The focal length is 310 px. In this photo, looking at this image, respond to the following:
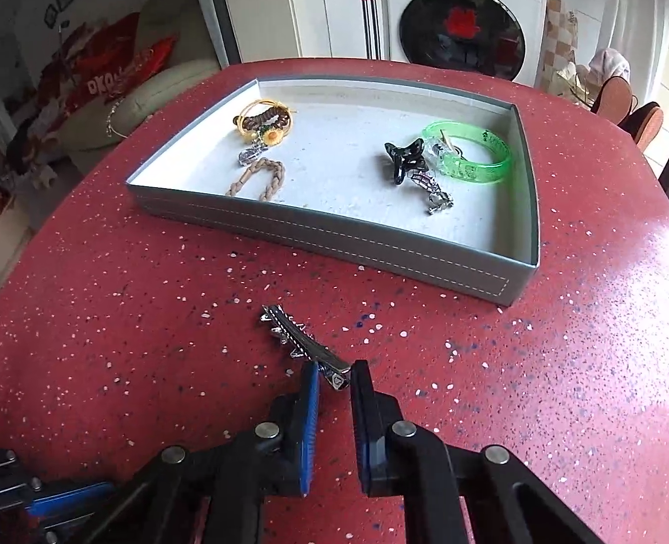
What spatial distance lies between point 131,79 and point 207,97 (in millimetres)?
1174

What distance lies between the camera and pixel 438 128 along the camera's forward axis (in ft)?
0.753

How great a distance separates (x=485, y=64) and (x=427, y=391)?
4.211ft

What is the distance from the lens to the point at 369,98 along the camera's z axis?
284 mm

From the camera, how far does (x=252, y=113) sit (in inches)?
12.57

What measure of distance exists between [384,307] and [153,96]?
111.8cm

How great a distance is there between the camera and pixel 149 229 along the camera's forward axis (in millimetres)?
219

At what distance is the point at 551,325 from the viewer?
5.39 inches

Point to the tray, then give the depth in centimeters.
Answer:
[340, 243], 16.3 centimeters

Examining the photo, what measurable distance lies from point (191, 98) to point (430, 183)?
456 millimetres

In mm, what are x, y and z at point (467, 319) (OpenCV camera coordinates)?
(68, 23, 146)

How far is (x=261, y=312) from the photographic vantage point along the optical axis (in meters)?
0.162

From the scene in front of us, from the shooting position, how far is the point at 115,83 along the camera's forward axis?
1047 mm

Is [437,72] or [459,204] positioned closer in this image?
[459,204]

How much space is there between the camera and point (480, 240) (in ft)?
0.561

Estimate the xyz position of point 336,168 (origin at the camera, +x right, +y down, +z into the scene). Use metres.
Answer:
(0.002, -0.078, 0.223)

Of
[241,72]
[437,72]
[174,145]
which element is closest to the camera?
[174,145]

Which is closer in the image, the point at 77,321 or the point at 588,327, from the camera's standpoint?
the point at 588,327
